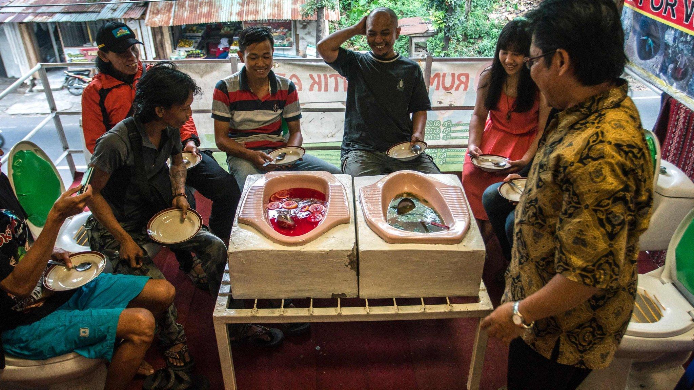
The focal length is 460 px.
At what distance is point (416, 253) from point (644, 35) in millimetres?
2624

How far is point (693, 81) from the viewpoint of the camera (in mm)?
2742

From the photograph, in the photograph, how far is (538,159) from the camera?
4.47 ft

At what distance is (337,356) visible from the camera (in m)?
2.47

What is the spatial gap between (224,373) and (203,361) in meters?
0.36

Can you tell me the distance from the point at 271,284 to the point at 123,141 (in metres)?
1.01

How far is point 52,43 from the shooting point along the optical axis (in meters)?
10.2

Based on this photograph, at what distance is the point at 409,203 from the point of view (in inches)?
92.6

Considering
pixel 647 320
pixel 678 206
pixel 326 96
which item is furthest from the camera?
pixel 326 96

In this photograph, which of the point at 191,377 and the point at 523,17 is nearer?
the point at 523,17

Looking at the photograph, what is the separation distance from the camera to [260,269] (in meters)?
1.96

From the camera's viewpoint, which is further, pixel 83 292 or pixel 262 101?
pixel 262 101

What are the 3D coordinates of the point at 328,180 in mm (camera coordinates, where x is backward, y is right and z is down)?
(-2346, -95, -72)

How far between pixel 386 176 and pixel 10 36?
11124 millimetres

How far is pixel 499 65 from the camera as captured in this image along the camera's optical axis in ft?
9.78

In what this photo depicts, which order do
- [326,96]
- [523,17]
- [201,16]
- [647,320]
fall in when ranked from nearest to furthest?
[523,17] → [647,320] → [326,96] → [201,16]

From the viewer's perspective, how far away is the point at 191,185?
3.05m

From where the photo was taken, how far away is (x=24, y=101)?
32.2 ft

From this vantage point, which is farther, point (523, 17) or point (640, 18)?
point (640, 18)

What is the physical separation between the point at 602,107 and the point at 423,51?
6114 millimetres

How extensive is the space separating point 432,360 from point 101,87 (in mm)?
2523

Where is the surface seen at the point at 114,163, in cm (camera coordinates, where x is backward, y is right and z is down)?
(-218, -111, -15)

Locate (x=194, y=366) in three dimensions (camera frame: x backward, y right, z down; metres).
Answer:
(-2.37, -0.79, 0.89)
